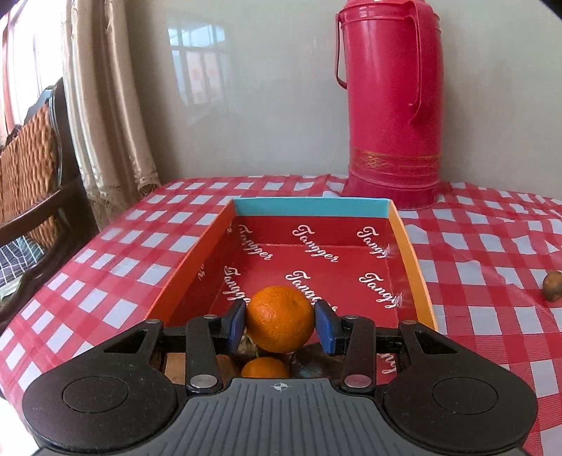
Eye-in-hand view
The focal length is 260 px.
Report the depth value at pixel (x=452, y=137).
37.4 centimetres
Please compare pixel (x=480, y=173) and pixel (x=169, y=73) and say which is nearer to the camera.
Pixel (x=480, y=173)
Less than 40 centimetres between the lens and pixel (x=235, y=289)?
Yep
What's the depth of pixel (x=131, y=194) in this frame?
54.1 centimetres
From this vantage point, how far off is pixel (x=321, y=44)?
35.7 centimetres
